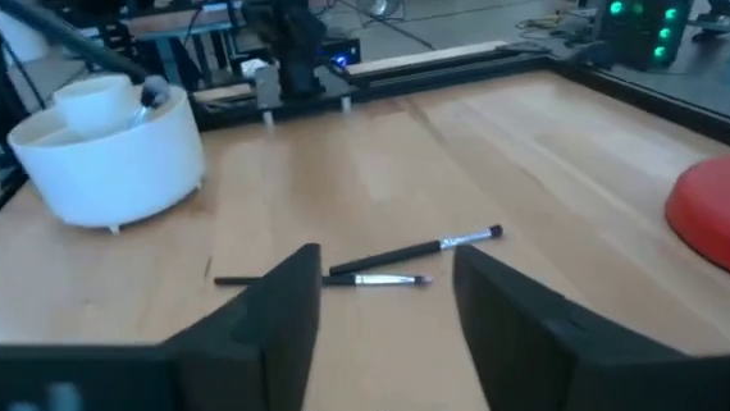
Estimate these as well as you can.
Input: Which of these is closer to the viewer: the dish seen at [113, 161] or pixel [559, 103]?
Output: I'd say the dish seen at [113, 161].
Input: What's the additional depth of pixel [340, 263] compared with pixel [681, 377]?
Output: 27.0 cm more distance.
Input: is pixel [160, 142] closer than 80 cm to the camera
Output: Yes
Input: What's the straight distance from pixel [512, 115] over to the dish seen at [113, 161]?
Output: My estimate is 42.9 cm.
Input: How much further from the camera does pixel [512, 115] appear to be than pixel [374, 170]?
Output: About 8.4 cm.
